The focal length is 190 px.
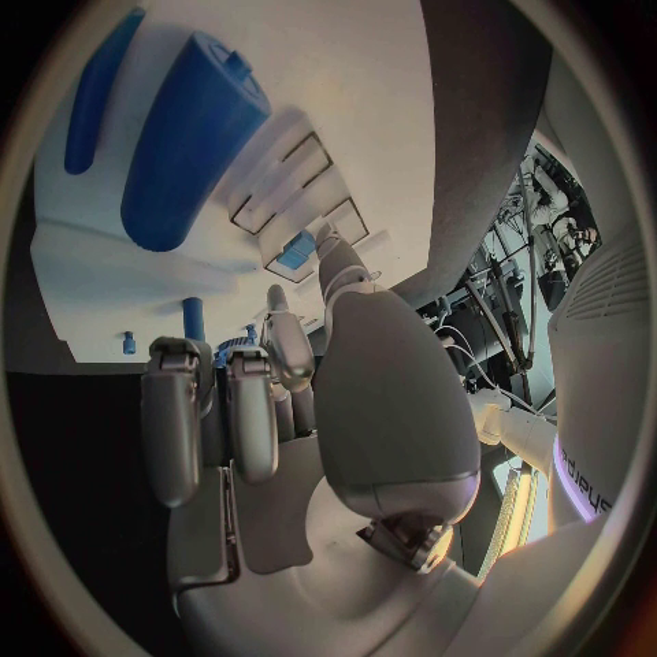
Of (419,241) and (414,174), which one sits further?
(419,241)

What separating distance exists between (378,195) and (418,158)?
3.6 cm

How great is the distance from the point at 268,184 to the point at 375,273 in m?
0.17

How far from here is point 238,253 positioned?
12.4 centimetres

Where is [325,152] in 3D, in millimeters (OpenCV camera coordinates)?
(1, -63, 69)

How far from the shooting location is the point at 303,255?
13.4 cm

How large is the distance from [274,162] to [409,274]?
0.26 m

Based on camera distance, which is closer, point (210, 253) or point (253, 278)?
point (210, 253)

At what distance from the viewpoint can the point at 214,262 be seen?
0.12 metres

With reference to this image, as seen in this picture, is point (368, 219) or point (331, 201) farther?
point (368, 219)

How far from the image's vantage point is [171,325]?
0.465 ft

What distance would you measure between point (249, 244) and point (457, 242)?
0.957 ft

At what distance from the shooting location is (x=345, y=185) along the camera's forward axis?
8.7 centimetres

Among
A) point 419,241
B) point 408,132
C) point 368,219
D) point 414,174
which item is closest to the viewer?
point 408,132

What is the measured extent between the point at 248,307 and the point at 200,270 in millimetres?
82

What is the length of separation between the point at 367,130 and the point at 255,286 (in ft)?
0.46

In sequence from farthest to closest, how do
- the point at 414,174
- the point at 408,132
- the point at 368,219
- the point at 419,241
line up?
the point at 419,241 > the point at 368,219 > the point at 414,174 > the point at 408,132

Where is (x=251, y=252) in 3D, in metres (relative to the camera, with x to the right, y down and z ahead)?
(-0.055, -0.045, 0.128)

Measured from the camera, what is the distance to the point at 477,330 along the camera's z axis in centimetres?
107.8

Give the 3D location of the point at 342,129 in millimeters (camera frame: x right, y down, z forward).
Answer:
(10, -80, 72)

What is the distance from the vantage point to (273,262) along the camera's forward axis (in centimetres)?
12.3

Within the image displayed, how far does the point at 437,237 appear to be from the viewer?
0.654 ft

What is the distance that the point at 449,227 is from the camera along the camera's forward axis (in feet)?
0.61
